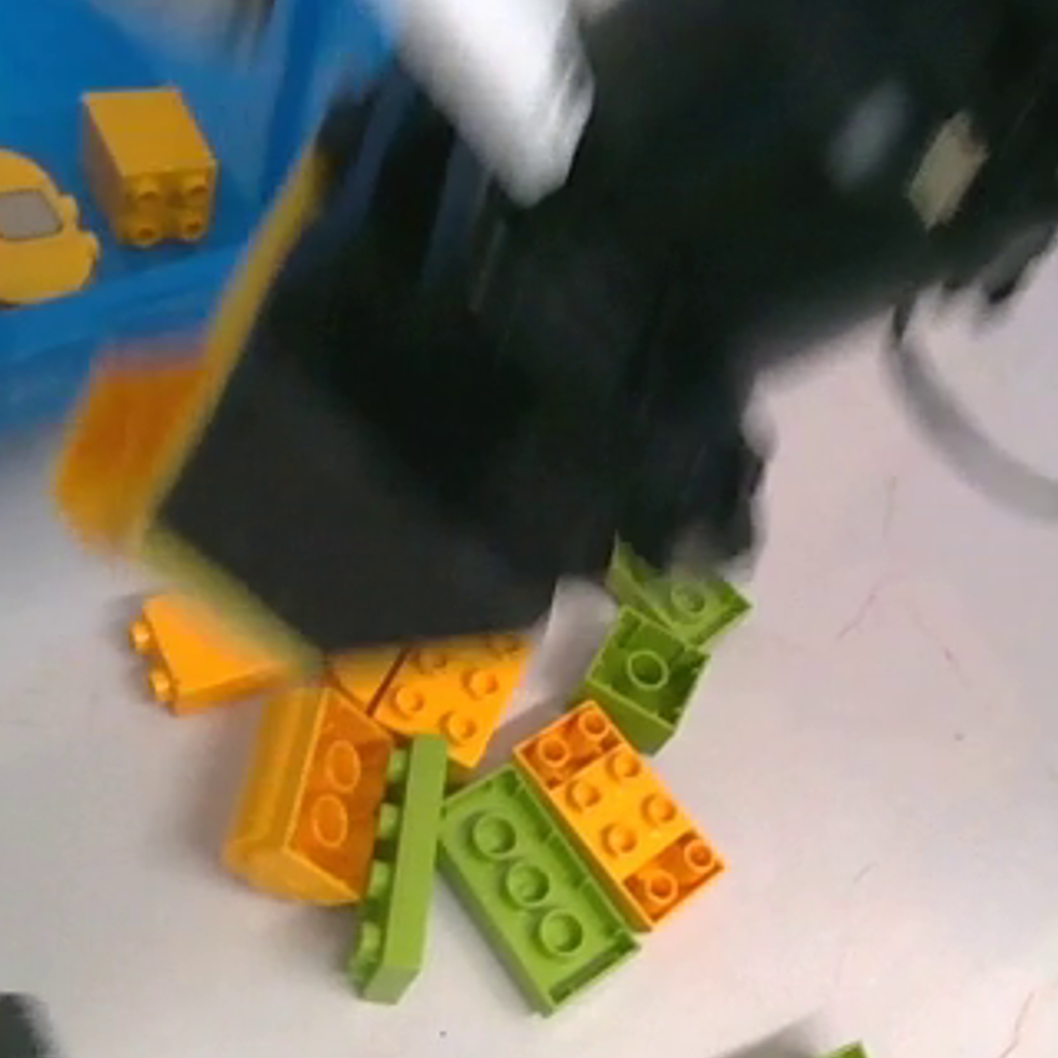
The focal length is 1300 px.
[request] Which of the green brick at [520, 877] or the studded orange block at [322, 762] would a right-to-left scan of the image pass over second? Return JSON.
[reply] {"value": "the studded orange block"}
[request] Two claims: the green brick at [520, 877] is to the left of the studded orange block at [322, 762], or the green brick at [520, 877] is to the right of the studded orange block at [322, 762], from the camera's view. Which direction appears in the true claim: left or right? Return JSON.
[reply] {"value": "right"}
